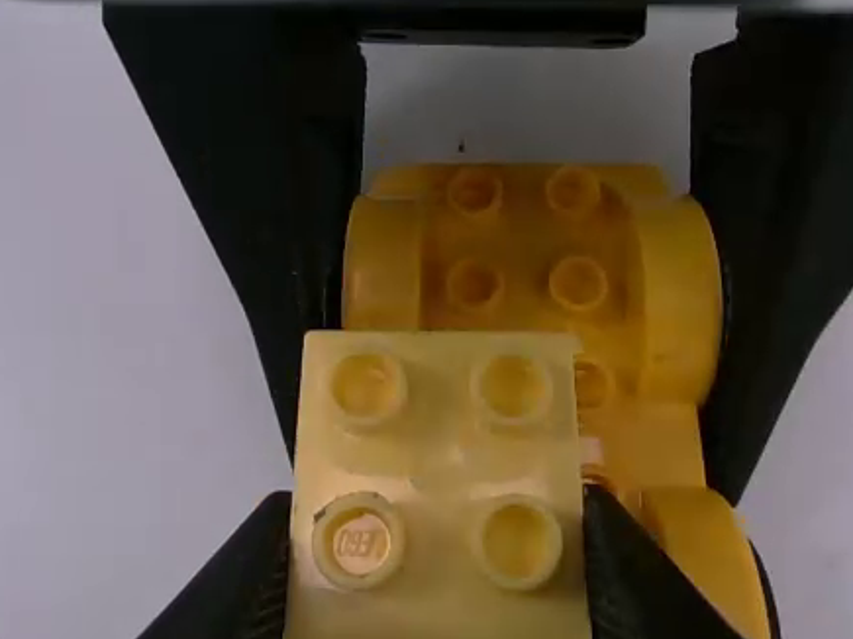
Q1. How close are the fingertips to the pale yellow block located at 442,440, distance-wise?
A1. about 1.6 centimetres

